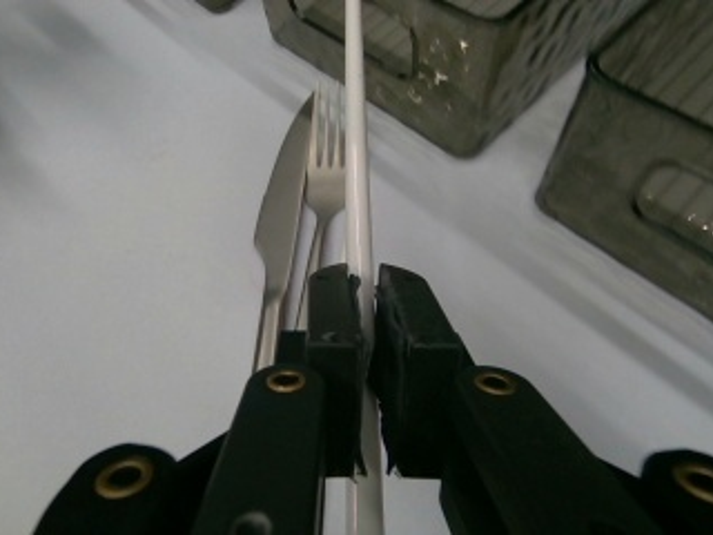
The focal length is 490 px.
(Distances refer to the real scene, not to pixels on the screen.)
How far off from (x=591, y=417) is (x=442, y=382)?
136 mm

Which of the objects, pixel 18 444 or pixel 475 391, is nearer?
pixel 475 391

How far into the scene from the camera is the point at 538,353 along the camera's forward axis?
195mm

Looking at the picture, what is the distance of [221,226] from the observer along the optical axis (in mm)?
234

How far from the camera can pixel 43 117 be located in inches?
11.05

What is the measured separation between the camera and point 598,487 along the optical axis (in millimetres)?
52

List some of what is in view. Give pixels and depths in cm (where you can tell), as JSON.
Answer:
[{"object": "long white stick", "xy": [355, 134]}, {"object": "fork", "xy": [324, 168], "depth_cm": 24.2}]

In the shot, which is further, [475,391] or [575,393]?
[575,393]

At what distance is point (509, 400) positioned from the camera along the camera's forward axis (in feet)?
0.218

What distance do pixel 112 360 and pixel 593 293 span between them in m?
0.207

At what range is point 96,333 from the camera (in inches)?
8.41

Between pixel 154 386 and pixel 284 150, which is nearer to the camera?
pixel 154 386

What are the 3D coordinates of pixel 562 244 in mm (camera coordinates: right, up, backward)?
(87, 10, -215)

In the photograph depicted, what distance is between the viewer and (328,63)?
0.855 feet

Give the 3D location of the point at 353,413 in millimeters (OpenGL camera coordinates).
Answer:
(-1, -22, -73)

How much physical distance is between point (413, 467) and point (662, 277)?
0.165 metres

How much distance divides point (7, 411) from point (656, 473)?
0.240 meters

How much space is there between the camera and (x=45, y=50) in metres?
0.309
